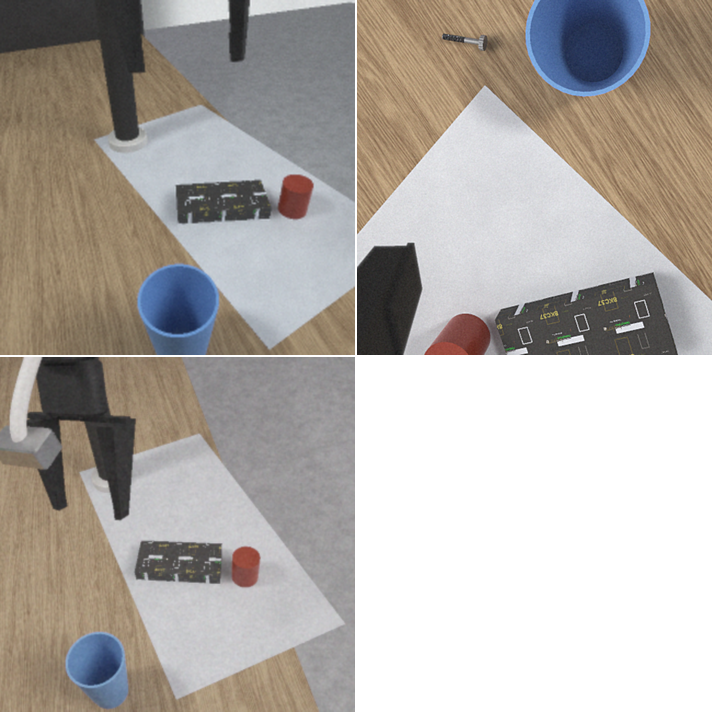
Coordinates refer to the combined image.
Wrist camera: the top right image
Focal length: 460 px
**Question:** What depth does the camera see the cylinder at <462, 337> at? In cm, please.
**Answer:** 43.0

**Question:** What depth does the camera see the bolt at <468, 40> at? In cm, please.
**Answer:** 42.3

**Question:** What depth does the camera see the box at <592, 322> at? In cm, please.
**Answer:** 42.6

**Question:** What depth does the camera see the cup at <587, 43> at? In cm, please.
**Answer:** 41.1

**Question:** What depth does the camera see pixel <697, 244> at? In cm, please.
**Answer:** 42.5

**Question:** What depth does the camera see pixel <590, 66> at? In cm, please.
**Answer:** 41.4

